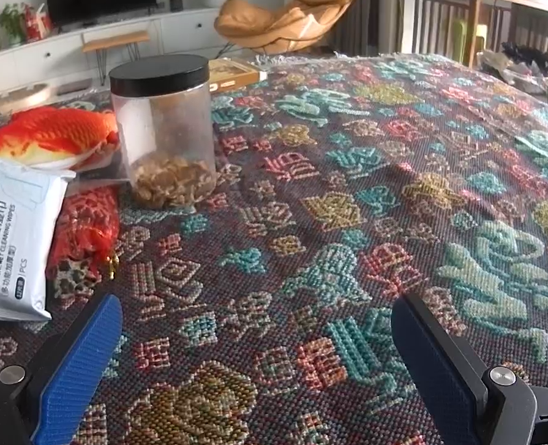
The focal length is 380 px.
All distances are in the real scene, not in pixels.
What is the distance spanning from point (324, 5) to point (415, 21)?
640mm

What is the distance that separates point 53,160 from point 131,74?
0.318 feet

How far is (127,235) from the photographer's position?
11.50 inches

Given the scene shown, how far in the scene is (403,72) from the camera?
638 millimetres

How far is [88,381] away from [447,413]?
0.091 m

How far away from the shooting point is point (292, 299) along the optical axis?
0.240 m

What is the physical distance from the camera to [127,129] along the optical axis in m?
0.279

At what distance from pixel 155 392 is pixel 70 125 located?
0.241 metres

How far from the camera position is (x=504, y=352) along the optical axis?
19.4cm

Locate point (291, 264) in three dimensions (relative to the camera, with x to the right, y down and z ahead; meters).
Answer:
(0.013, 0.029, 0.266)

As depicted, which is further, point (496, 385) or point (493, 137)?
point (493, 137)

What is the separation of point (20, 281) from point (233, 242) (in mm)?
158

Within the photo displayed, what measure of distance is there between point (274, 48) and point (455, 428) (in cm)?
204.7

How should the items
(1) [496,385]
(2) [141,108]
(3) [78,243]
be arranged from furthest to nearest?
(2) [141,108]
(3) [78,243]
(1) [496,385]

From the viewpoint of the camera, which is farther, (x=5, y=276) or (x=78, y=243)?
(x=78, y=243)

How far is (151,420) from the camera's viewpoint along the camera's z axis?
171mm

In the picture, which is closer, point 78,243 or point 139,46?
point 78,243

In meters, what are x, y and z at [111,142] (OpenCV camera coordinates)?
(-0.157, -0.076, 0.337)

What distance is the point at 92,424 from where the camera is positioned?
16.6 cm

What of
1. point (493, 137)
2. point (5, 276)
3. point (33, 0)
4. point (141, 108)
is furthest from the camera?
point (33, 0)

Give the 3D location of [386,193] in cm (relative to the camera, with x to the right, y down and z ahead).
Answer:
(10.0, -2.5, 32.6)

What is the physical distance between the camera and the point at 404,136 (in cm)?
42.3

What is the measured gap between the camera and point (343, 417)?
174 millimetres
